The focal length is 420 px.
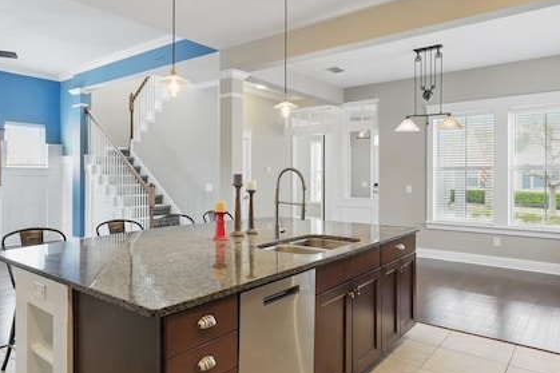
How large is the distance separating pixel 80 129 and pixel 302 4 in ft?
17.2

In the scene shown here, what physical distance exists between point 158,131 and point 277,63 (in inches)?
152

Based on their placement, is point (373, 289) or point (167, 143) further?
point (167, 143)

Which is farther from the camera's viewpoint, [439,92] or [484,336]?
[439,92]

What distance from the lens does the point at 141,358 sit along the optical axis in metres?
1.50

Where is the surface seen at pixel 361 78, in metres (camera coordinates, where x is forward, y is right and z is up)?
(7.11, 1.31, 1.80)

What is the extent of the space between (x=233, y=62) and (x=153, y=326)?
4.23m

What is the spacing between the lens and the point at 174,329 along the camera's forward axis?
148cm

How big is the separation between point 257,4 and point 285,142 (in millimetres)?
5182

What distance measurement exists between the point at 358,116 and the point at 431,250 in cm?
262

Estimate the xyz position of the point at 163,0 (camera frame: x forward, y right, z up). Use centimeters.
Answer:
(374, -108, 172)

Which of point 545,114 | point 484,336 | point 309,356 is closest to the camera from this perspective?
point 309,356

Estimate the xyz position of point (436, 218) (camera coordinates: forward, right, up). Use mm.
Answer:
(7155, 2472, -505)

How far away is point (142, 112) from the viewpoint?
793cm

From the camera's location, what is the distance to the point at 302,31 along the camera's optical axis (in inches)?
179

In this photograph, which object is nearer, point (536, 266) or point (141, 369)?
point (141, 369)

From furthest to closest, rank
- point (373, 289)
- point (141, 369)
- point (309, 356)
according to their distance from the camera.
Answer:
point (373, 289) > point (309, 356) > point (141, 369)

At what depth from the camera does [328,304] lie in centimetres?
240

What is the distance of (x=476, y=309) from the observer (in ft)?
14.9

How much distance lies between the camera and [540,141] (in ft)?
21.0

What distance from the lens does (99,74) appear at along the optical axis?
6.86m

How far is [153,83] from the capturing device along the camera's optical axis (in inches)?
300

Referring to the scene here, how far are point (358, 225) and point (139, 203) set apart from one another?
408 cm
